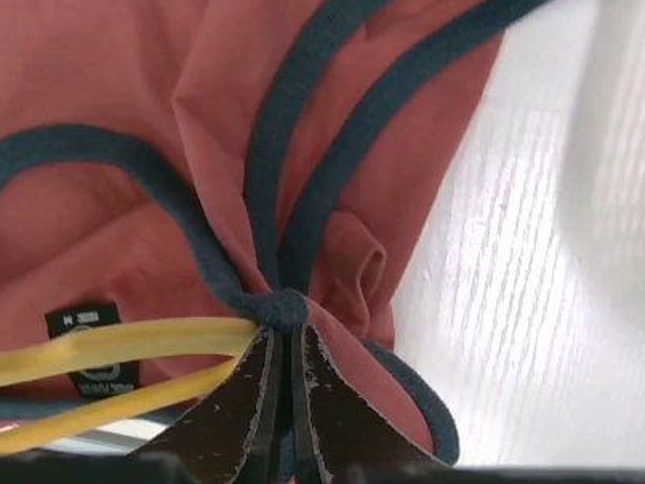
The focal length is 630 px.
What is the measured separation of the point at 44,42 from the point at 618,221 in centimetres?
23.8

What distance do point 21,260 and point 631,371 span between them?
261mm

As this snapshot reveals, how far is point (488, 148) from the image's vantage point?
0.259 meters

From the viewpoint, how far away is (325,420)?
0.089 m

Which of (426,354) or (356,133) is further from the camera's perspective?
(426,354)

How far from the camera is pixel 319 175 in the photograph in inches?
9.70

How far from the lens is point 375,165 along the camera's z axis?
253 millimetres

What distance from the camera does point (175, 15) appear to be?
21.4cm

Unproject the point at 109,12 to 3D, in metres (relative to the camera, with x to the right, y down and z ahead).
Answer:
(-0.076, -0.082, 0.223)

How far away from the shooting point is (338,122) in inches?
9.93

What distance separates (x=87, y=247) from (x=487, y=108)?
0.169 meters

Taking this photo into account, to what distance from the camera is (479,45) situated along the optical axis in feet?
0.823

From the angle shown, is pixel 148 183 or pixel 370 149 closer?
pixel 148 183

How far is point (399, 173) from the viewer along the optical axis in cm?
25.2

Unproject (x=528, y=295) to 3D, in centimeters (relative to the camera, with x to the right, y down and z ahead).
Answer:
(8.7, 2.3, 26.6)

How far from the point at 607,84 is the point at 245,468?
0.238 meters

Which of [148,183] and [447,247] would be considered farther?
[447,247]

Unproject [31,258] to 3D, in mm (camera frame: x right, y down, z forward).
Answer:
(-121, 7, 255)

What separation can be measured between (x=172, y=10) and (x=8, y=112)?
8.5 cm

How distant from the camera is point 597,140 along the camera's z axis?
256 mm

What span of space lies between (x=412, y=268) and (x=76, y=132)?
0.145 metres
